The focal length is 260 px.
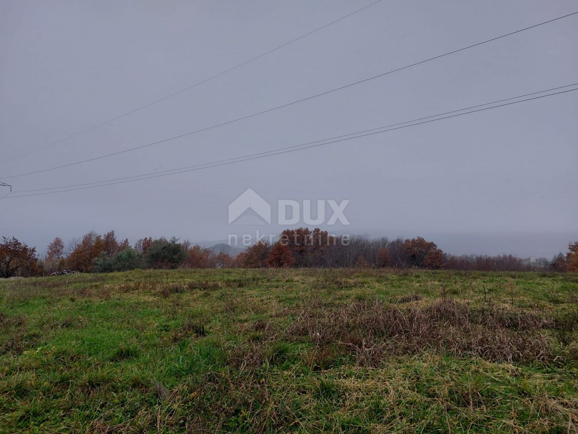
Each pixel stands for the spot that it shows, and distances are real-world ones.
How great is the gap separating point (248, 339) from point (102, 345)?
235cm

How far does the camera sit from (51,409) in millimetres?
2709

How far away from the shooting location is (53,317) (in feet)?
19.2

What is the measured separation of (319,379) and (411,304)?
13.0ft

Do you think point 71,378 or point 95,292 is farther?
point 95,292

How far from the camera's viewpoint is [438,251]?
38.8 metres

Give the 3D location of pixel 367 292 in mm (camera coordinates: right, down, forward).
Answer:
(2345, 2259, 7734)

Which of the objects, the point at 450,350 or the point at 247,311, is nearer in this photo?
the point at 450,350

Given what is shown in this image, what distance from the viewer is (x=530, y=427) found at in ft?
7.51

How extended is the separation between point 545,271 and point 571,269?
25342mm

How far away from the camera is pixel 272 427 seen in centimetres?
246

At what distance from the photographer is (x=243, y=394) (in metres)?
2.81

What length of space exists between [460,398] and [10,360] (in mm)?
5685

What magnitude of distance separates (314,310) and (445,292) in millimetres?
4236

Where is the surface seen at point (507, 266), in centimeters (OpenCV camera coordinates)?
(3634, 821, 4322)

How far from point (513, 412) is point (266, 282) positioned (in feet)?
27.7

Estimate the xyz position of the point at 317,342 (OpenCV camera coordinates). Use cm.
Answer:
(44, 197, 410)

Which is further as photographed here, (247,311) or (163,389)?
(247,311)

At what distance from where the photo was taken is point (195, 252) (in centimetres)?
5372

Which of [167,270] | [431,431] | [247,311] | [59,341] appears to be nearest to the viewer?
[431,431]

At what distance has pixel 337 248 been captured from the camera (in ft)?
154

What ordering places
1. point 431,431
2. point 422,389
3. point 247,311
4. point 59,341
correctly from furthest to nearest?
point 247,311
point 59,341
point 422,389
point 431,431

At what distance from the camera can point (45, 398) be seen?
2852mm
